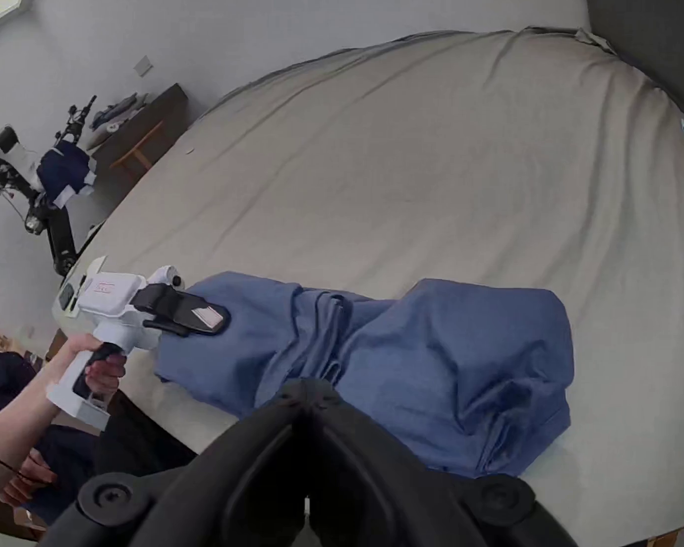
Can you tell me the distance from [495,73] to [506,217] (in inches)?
20.89

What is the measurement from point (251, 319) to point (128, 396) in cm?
27.7

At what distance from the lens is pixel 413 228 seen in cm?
34.2

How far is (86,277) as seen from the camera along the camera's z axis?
2.064 feet

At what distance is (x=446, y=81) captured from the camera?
56.6cm

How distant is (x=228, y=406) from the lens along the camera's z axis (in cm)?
23.3

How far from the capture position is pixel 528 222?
0.290m

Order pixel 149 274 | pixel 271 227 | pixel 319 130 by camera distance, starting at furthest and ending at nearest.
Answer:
pixel 319 130 → pixel 149 274 → pixel 271 227

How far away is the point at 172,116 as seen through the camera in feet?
4.452

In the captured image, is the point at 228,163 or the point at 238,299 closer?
the point at 238,299

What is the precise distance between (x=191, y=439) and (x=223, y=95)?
181.4cm

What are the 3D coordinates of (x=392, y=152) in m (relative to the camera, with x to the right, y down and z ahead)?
(0.091, -0.205, 0.450)

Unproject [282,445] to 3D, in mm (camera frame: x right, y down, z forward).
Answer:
(-16, 52, 73)

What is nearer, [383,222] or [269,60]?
[383,222]

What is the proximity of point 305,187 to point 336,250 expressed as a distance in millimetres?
170

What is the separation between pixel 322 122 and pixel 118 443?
747mm

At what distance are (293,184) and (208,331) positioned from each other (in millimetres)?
327

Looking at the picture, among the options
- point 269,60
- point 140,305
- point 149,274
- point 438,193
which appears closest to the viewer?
point 140,305

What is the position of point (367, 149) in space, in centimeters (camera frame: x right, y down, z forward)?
(5.0, -22.5, 48.2)

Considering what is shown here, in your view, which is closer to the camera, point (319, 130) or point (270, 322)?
point (270, 322)

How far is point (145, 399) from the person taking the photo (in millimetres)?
309

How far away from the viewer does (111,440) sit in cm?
26.3

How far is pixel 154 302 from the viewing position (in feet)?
0.823
